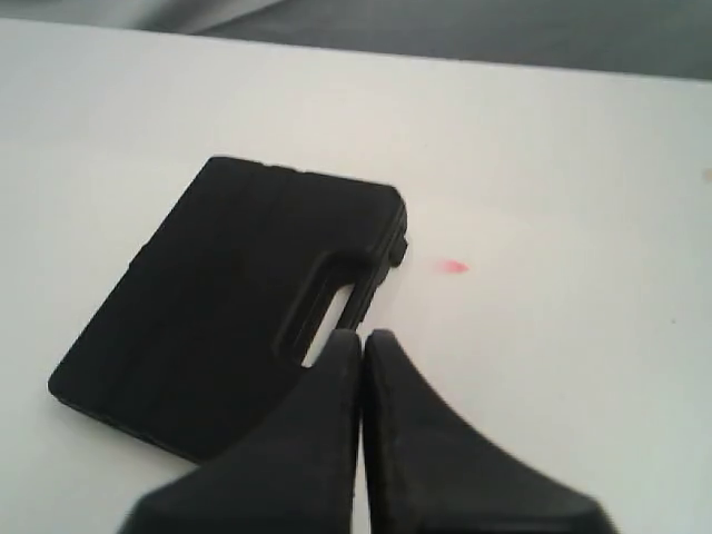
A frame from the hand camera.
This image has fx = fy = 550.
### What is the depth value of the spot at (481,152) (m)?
0.571 m.

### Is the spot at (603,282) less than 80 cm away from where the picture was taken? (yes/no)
Yes.

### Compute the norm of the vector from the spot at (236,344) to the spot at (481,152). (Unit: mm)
317 mm.

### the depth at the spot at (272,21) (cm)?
105.9 cm.

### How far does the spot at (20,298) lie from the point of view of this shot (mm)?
573 mm.

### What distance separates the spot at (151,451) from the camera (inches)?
17.8 in.

